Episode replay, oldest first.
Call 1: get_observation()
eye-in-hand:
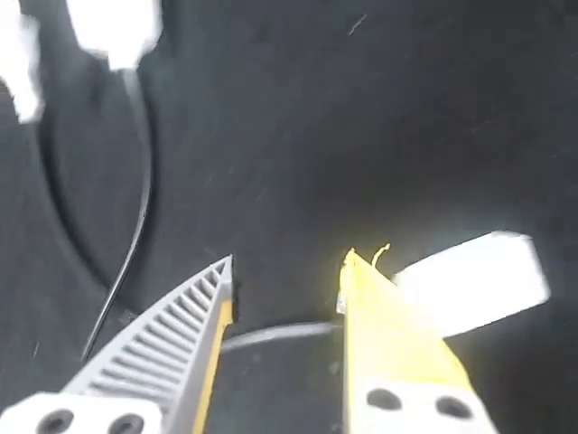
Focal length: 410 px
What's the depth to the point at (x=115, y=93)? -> approx. 19 cm
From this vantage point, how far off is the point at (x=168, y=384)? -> approx. 8 cm
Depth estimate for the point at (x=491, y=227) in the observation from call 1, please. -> approx. 18 cm
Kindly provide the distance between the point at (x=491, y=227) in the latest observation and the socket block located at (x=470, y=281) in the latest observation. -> approx. 3 cm
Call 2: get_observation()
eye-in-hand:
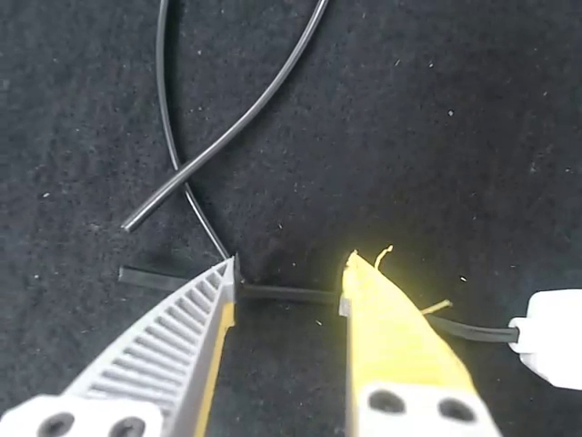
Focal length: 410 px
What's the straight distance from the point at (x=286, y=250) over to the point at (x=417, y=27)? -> approx. 9 cm
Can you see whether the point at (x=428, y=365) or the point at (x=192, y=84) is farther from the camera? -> the point at (x=192, y=84)
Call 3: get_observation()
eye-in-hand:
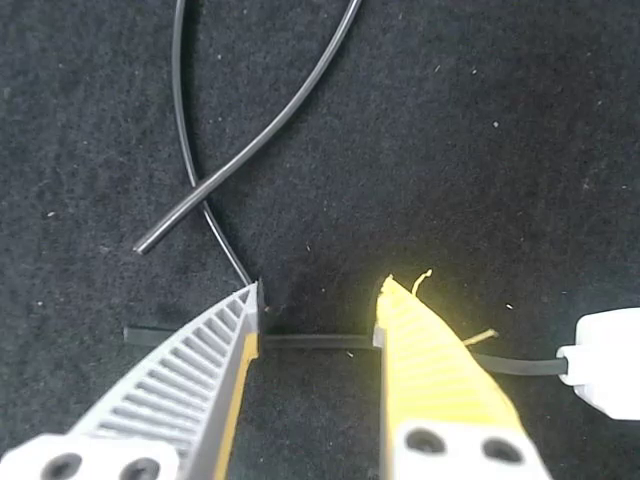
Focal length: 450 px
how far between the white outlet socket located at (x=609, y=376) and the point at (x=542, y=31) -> approx. 11 cm
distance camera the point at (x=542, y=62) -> approx. 14 cm
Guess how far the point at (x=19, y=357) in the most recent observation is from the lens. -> approx. 14 cm
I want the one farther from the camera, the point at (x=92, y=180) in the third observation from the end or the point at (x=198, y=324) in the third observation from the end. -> the point at (x=92, y=180) in the third observation from the end
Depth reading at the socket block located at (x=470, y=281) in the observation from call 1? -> approx. 17 cm
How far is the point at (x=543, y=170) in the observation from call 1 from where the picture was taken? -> approx. 18 cm
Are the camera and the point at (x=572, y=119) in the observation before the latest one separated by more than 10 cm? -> yes
